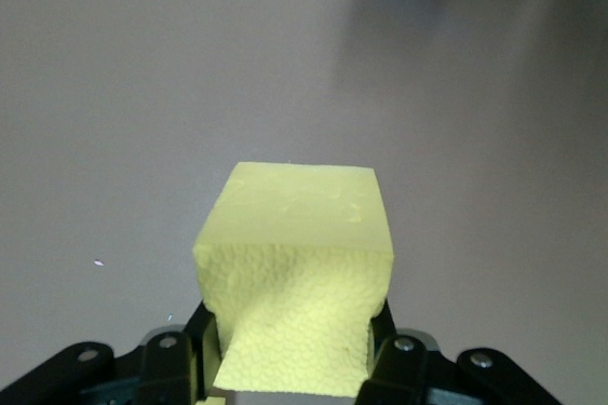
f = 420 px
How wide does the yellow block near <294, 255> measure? Around 5.9 cm across.
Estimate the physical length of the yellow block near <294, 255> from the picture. Probably 8.6 cm.
